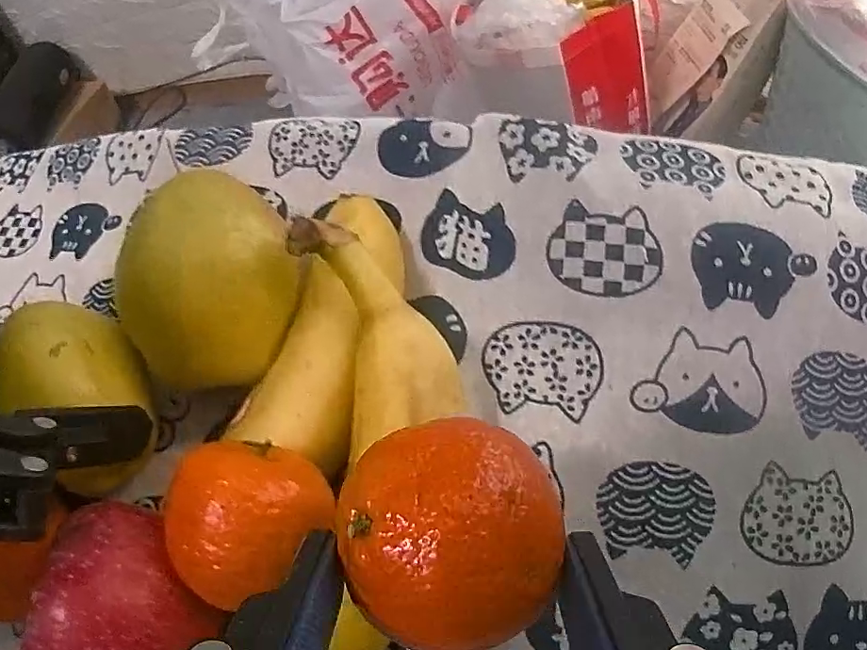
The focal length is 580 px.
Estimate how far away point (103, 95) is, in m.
0.793
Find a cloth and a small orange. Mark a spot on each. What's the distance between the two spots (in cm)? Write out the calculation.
Cloth: pixel (784, 377), depth ≈ 18.6 cm
Small orange: pixel (449, 513), depth ≈ 10.0 cm
Offset across the image ≈ 12.5 cm
Depth offset = 18.6 - 10.0 = 8.6 cm
Straight-line distance = sqrt(offset across the image^2 + depth offset^2) = sqrt(12.5^2 + 8.6^2) = 15.2 cm
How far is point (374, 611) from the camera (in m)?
0.104
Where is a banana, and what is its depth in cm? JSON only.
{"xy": [297, 407], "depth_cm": 17.8}
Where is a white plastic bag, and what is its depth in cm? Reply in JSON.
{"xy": [350, 24], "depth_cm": 53.0}
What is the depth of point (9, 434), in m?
0.119
